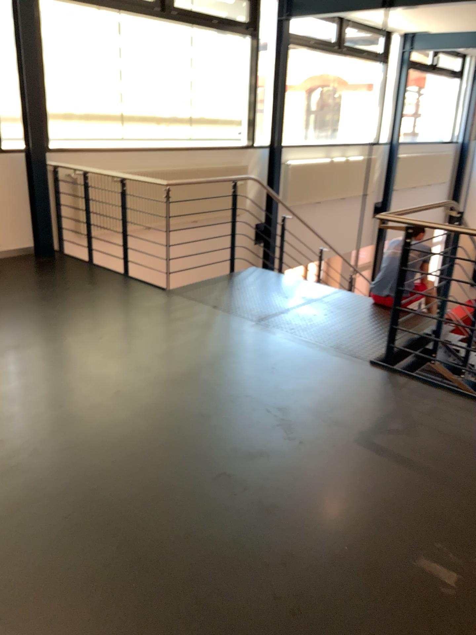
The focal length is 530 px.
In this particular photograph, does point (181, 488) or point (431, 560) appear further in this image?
point (181, 488)

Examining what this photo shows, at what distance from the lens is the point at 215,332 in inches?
158

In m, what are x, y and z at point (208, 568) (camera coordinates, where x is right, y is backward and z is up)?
(-0.10, -1.92, -0.93)

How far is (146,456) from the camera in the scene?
2.53m

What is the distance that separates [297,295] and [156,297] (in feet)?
4.21

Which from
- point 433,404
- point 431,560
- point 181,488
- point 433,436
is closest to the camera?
point 431,560

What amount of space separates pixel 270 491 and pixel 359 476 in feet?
1.43

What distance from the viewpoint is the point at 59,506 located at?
7.18ft

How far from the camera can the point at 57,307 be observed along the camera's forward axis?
4.37 meters

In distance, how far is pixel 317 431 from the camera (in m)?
2.79

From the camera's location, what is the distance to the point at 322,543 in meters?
2.05

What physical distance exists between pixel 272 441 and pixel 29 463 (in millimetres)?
1157

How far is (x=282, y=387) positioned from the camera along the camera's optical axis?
3.25 m

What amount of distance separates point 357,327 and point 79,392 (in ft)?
7.28

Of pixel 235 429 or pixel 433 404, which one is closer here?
pixel 235 429

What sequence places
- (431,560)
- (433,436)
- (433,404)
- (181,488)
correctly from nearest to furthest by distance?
(431,560) < (181,488) < (433,436) < (433,404)

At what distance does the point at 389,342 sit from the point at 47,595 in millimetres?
2644

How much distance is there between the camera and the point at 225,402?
305cm

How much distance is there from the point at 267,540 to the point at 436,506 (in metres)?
0.77

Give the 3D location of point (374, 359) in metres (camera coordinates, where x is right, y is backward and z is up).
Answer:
(0.95, -3.67, -0.34)

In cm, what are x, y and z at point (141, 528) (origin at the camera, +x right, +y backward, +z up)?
(-37, -208, -85)

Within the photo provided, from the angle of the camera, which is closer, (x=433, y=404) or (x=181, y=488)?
(x=181, y=488)

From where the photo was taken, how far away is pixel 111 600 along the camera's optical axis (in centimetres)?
178
